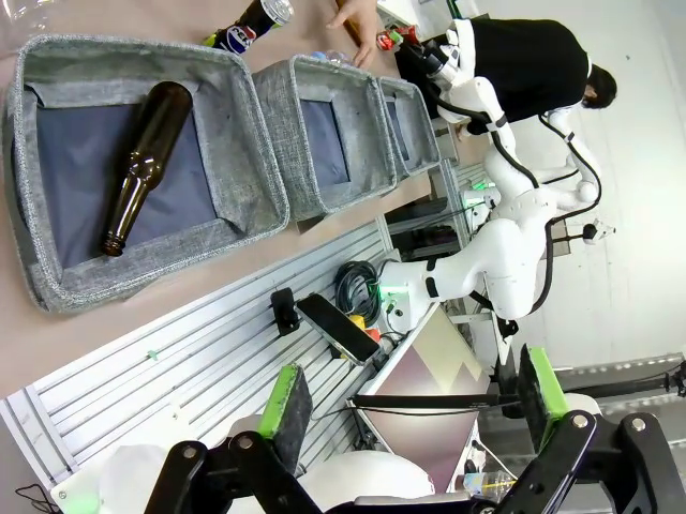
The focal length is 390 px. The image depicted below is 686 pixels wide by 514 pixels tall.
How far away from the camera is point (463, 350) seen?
4.059 ft

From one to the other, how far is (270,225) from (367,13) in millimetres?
603

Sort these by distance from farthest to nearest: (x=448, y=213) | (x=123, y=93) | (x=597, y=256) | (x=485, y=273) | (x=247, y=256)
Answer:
(x=597, y=256) → (x=448, y=213) → (x=485, y=273) → (x=247, y=256) → (x=123, y=93)

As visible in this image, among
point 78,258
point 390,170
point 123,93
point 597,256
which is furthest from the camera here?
point 597,256

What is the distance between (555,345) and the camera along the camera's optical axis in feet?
10.129

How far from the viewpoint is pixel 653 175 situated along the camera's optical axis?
2.222m

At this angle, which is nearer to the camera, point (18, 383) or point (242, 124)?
point (18, 383)

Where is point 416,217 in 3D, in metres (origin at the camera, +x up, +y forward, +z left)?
(0.252, 2.141, -0.409)

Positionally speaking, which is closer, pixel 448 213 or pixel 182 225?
pixel 182 225

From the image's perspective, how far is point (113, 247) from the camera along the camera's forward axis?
1.005ft

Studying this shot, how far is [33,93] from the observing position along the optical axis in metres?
0.249

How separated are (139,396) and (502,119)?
1.092 m

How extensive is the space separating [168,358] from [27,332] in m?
0.280

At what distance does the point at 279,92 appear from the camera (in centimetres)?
45.8

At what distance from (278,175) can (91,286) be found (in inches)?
9.58

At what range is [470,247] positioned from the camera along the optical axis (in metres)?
0.937

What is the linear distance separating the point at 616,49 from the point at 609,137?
0.706 meters

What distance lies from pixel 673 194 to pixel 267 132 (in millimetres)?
3150

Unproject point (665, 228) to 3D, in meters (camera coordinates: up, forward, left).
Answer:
(0.268, 2.281, -2.513)

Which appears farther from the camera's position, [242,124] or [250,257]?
[250,257]

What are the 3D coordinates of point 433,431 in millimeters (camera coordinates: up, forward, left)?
(-446, 947, -239)

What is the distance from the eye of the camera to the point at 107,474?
0.371 m

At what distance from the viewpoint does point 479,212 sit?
6.432 feet
